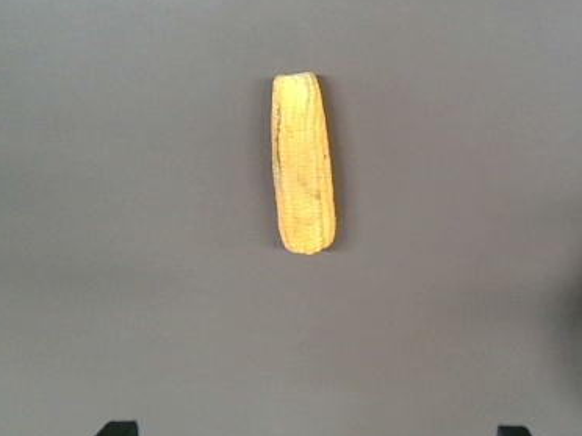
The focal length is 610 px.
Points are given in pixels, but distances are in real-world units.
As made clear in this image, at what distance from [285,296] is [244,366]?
0.287 ft

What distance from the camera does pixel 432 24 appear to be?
502 mm

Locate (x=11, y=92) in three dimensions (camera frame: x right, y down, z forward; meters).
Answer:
(-0.247, -0.112, 0.572)

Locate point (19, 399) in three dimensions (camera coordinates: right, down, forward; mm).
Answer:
(-279, 188, 661)

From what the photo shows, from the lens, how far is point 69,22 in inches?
21.55

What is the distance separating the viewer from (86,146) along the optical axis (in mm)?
575

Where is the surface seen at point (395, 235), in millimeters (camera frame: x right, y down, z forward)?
(97, 16, 555)

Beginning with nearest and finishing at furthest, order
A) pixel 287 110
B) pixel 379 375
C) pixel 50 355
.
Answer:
pixel 287 110 < pixel 379 375 < pixel 50 355

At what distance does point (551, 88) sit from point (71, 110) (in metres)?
0.426

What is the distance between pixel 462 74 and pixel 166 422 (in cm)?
45.5

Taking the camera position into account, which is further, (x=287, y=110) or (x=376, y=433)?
(x=376, y=433)

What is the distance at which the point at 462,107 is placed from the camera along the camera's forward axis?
0.515 metres

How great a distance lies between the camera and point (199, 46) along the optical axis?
0.536 metres

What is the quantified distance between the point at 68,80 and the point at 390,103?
0.286m

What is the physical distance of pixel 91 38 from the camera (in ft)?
1.798

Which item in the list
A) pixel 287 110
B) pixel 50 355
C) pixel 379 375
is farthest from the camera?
pixel 50 355

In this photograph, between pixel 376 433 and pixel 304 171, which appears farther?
pixel 376 433

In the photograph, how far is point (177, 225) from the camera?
0.583 m

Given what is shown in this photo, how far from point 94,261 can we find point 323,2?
32.4cm

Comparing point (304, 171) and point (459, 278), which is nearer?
point (304, 171)

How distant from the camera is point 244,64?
1.753 feet

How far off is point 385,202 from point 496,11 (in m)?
0.190

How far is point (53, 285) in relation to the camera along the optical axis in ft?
2.030
